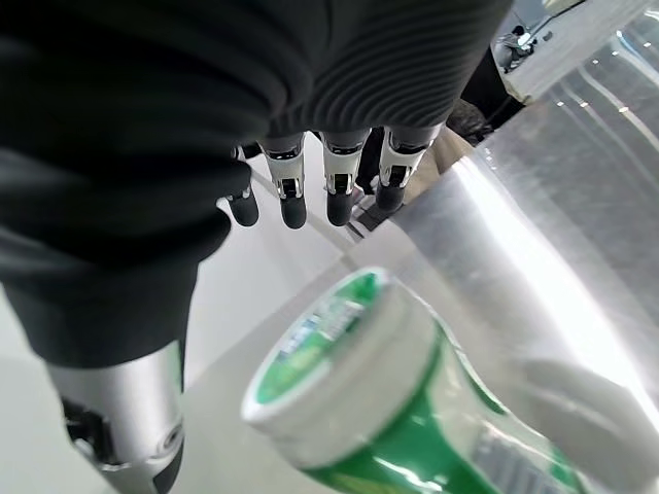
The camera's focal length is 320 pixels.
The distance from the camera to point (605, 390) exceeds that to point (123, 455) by 0.071 m.
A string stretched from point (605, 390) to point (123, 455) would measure 0.182 m.
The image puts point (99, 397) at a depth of 0.064 m.
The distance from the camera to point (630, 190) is 0.203 m.
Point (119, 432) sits 0.068 m from the camera.
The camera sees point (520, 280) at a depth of 0.207 m.
